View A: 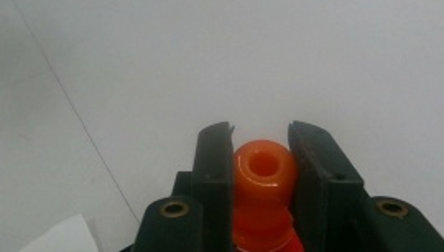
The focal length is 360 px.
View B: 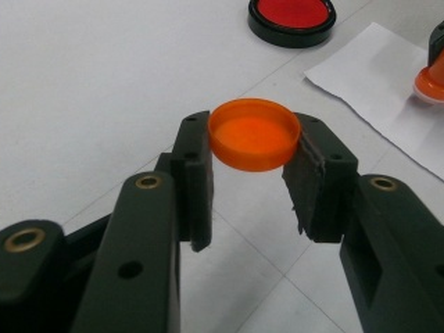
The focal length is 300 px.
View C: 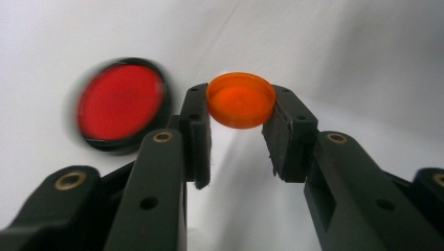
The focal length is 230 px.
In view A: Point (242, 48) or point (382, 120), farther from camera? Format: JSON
{"estimate": "point (242, 48)"}
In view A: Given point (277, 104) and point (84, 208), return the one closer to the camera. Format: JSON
{"estimate": "point (84, 208)"}
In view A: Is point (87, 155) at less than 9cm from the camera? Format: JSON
{"estimate": false}
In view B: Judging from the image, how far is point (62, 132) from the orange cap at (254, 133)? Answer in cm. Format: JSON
{"estimate_cm": 13.3}
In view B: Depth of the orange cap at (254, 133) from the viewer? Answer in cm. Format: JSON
{"estimate_cm": 9.8}
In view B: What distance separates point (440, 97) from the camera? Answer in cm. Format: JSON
{"estimate_cm": 17.7}
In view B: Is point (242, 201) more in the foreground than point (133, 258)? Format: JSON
{"estimate": false}
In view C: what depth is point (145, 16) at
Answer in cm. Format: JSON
{"estimate_cm": 19.6}
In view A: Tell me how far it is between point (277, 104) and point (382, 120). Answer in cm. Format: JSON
{"estimate_cm": 5.4}
